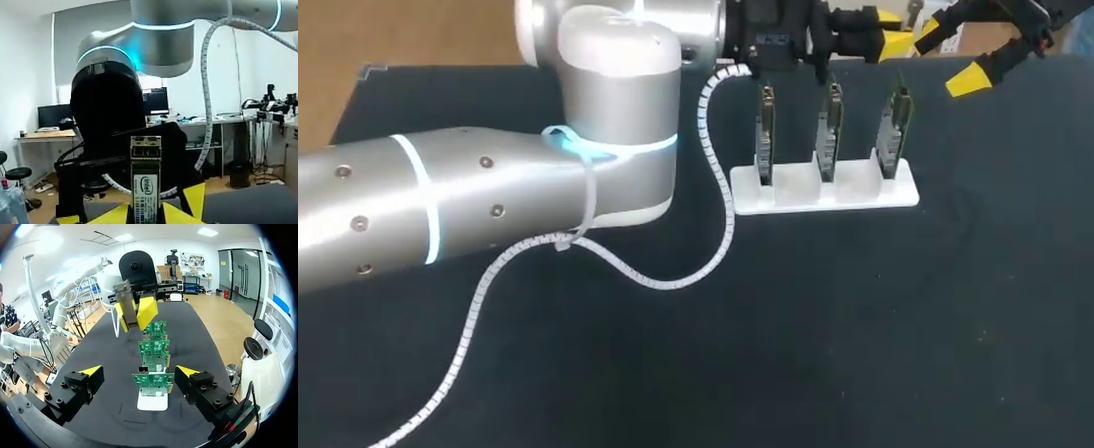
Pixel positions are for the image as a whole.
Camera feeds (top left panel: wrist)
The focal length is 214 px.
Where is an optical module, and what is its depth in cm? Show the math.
Position in the image: (145, 165)
Edge pixels: (132, 188), (159, 188)
Size in the image = 159 - 132 = 27 px
Real size ≈ 1.5 cm
Distance = focal length · real size / size in the image = 214 · 1.5 / 27 = 11.9 cm
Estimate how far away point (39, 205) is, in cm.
205.0
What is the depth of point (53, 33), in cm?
294.6
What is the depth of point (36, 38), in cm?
286.0
